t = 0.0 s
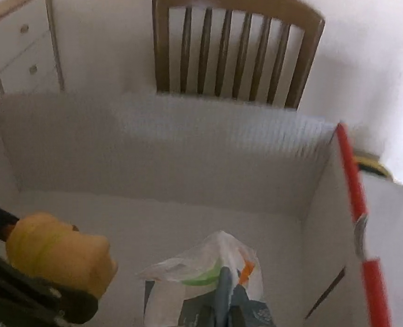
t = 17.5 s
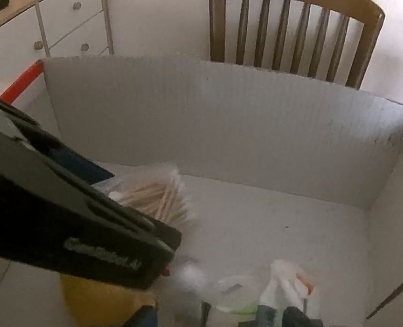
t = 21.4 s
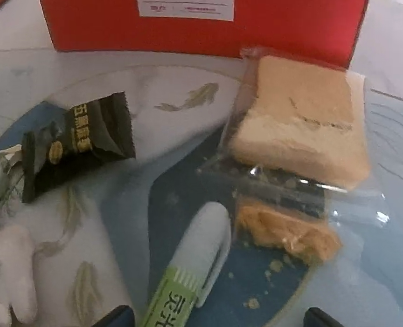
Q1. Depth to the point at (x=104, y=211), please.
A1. 7.6 in.

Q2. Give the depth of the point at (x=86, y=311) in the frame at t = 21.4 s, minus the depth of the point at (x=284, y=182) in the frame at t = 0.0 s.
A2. -4.7 in.

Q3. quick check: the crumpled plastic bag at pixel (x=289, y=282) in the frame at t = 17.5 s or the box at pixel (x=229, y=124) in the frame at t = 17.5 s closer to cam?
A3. The crumpled plastic bag.

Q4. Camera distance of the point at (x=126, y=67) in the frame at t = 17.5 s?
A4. 9.1 in.

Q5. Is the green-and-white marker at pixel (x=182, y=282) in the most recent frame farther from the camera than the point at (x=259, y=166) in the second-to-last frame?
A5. No.

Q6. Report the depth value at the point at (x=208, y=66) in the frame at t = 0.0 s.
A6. 39.6 in.

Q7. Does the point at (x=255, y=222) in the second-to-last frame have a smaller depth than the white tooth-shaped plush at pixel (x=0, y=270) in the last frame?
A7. No.

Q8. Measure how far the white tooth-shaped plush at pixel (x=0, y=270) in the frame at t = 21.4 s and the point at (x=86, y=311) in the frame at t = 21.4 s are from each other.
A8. 1.9 in.

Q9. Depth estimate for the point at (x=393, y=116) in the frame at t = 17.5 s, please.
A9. 7.9 in.

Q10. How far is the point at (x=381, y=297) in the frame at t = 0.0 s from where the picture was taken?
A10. 5.2 in.

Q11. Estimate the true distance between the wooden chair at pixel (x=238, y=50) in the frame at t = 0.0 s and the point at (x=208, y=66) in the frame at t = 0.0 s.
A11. 4.0 in.

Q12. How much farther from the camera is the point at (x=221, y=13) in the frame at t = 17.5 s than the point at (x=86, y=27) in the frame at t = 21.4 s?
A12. 23.5 in.

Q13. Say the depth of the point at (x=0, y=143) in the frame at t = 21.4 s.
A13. 9.5 in.

